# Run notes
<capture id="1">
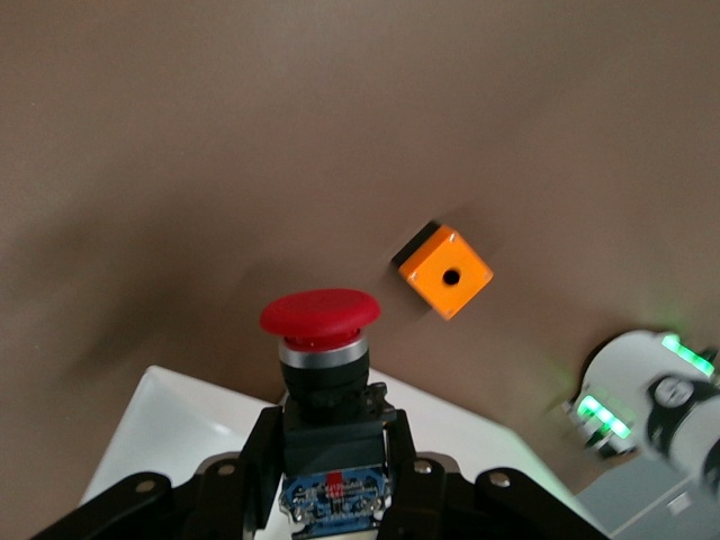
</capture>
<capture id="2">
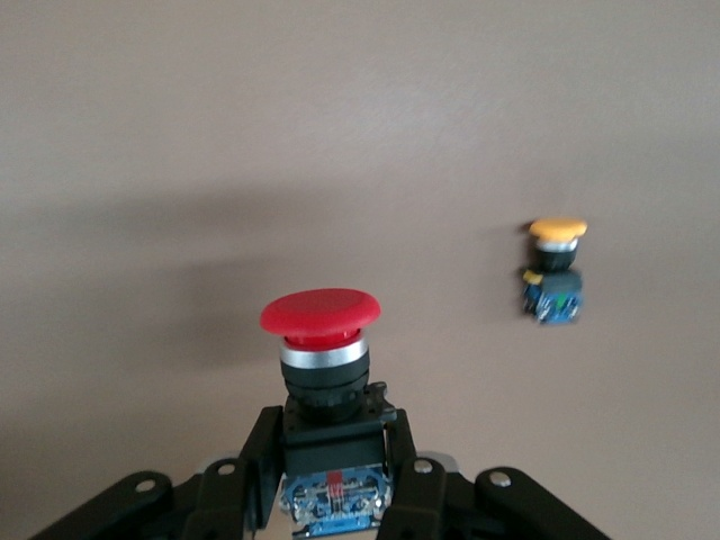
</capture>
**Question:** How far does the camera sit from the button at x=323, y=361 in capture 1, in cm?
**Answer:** 13.6 cm

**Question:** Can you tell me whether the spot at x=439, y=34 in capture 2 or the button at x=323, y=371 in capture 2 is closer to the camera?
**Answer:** The button at x=323, y=371 in capture 2

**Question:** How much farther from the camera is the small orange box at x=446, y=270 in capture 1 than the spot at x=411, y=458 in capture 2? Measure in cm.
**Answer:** 36.3 cm

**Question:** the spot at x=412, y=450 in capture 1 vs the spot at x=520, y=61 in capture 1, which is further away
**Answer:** The spot at x=520, y=61 in capture 1

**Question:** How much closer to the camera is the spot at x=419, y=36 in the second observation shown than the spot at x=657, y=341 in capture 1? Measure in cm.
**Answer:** 35.6 cm

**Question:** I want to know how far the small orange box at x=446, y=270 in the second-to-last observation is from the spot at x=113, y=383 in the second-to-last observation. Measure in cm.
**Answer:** 40.6 cm

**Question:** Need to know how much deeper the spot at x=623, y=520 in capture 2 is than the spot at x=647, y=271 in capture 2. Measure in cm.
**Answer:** 6.6 cm

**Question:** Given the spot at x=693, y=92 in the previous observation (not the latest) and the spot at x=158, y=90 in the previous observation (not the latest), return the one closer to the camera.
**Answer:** The spot at x=158, y=90 in the previous observation (not the latest)

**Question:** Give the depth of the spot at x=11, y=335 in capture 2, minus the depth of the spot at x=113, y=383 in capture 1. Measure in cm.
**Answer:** -18.3 cm

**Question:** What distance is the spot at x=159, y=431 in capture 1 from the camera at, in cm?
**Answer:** 34.0 cm

